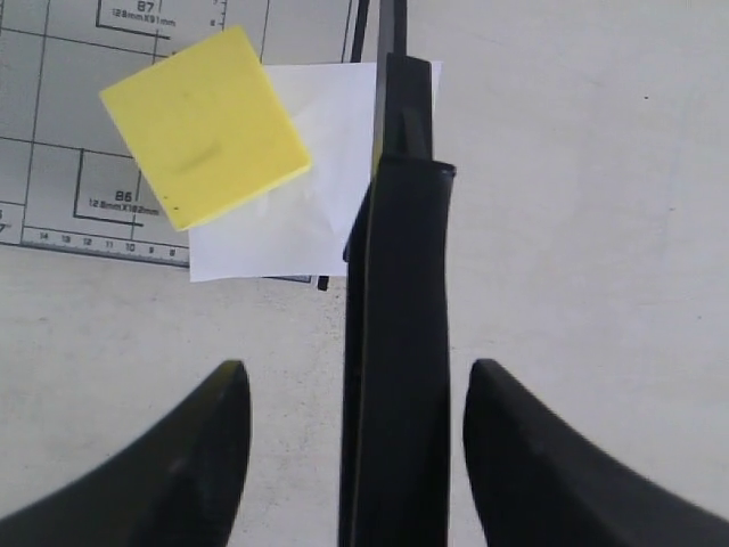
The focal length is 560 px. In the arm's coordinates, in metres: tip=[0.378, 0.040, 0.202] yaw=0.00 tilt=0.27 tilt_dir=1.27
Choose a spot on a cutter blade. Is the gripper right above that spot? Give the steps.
Cutter blade: at (399, 343)
Where the gripper would land: (359, 398)
Offset right in the picture: about 0.006 m
Offset up in the picture: about 0.015 m
Picture right, in the arm's axes = (cos(yaw), sin(yaw)) = (cos(0.00), sin(0.00)) = (1.000, 0.000)
Picture up, in the arm's axes = (-sin(yaw), cos(yaw)) = (0.000, 1.000)
Move = offset right * picture right + offset up * picture up = 0.006 * (1.000, 0.000) + 0.015 * (0.000, 1.000) = (0.006, 0.015) m
New position = tip + move = (0.378, 0.040) + (0.006, 0.015) = (0.384, 0.055) m
Distance to move = sqrt(0.006^2 + 0.015^2) = 0.016 m
Lined up (within 0.02 m)? 0.016 < 0.02, so yes
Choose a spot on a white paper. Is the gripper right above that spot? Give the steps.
White paper: at (309, 218)
Where the gripper would land: (359, 398)
Offset right in the picture: about -0.010 m
Offset up in the picture: about 0.031 m
Picture right, in the arm's axes = (cos(yaw), sin(yaw)) = (cos(0.00), sin(0.00)) = (1.000, 0.000)
Picture up, in the arm's axes = (-sin(yaw), cos(yaw)) = (0.000, 1.000)
Move = offset right * picture right + offset up * picture up = -0.010 * (1.000, 0.000) + 0.031 * (0.000, 1.000) = (-0.010, 0.031) m
New position = tip + move = (0.378, 0.040) + (-0.010, 0.031) = (0.368, 0.071) m
Distance to move = sqrt((-0.010)^2 + 0.031^2) = 0.033 m
Lined up (within 0.02 m)? 0.033 >= 0.02, so no
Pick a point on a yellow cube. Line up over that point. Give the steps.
Yellow cube: at (206, 127)
Where the gripper would land: (359, 398)
Offset right in the picture: about -0.051 m
Offset up in the picture: about 0.068 m
Picture right, in the arm's axes = (cos(yaw), sin(yaw)) = (cos(0.00), sin(0.00)) = (1.000, 0.000)
Picture up, in the arm's axes = (-sin(yaw), cos(yaw)) = (0.000, 1.000)
Move = offset right * picture right + offset up * picture up = -0.051 * (1.000, 0.000) + 0.068 * (0.000, 1.000) = (-0.051, 0.068) m
New position = tip + move = (0.378, 0.040) + (-0.051, 0.068) = (0.327, 0.108) m
Distance to move = sqrt((-0.051)^2 + 0.068^2) = 0.085 m
Lined up to begin with (within 0.02 m)? 0.085 >= 0.02, so no
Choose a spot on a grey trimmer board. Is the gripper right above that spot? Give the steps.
Grey trimmer board: at (68, 137)
Where the gripper would land: (359, 398)
Offset right in the picture: about -0.126 m
Offset up in the picture: about 0.067 m
Picture right, in the arm's axes = (cos(yaw), sin(yaw)) = (cos(0.00), sin(0.00)) = (1.000, 0.000)
Picture up, in the arm's axes = (-sin(yaw), cos(yaw)) = (0.000, 1.000)
Move = offset right * picture right + offset up * picture up = -0.126 * (1.000, 0.000) + 0.067 * (0.000, 1.000) = (-0.126, 0.067) m
New position = tip + move = (0.378, 0.040) + (-0.126, 0.067) = (0.252, 0.107) m
Distance to move = sqrt((-0.126)^2 + 0.067^2) = 0.143 m
Lined up (within 0.02 m)? 0.143 >= 0.02, so no
